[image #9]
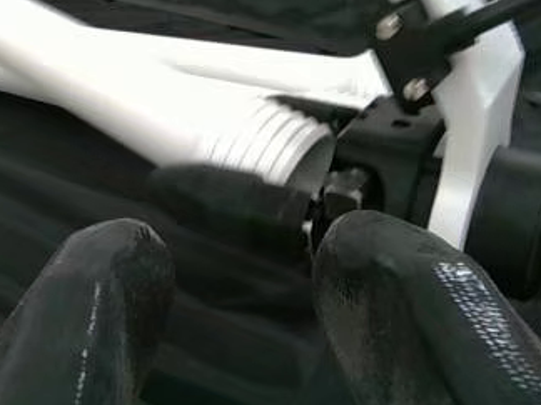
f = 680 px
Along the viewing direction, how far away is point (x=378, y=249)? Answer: The camera's distance to point (x=378, y=249) comes out to 3.2 inches.
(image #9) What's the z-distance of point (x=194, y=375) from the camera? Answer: Relative to the camera, point (x=194, y=375) sits at a depth of 9.9 inches.
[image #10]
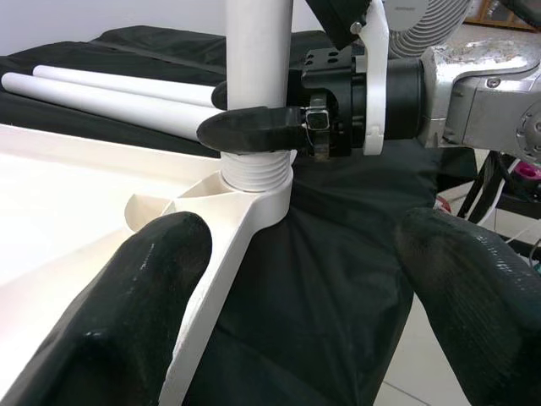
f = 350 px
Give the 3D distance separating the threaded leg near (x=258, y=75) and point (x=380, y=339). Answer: Measured point to point, the threaded leg near (x=258, y=75) and point (x=380, y=339) are 7.1 inches apart.
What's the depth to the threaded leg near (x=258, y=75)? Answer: The threaded leg near (x=258, y=75) is at a depth of 8.3 inches.
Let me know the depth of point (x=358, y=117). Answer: The estimated depth of point (x=358, y=117) from the camera is 8.0 inches.
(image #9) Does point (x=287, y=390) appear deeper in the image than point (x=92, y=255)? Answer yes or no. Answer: Yes
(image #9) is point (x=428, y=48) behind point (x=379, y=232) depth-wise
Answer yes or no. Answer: Yes
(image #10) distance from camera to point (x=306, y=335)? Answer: Point (x=306, y=335) lies at roughly 8.2 inches from the camera.
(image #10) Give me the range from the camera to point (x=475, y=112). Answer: Along the camera's viewing axis, point (x=475, y=112) is 7.3 inches out.
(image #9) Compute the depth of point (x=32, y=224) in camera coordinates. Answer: From the lens, point (x=32, y=224) is about 12.0 inches away.
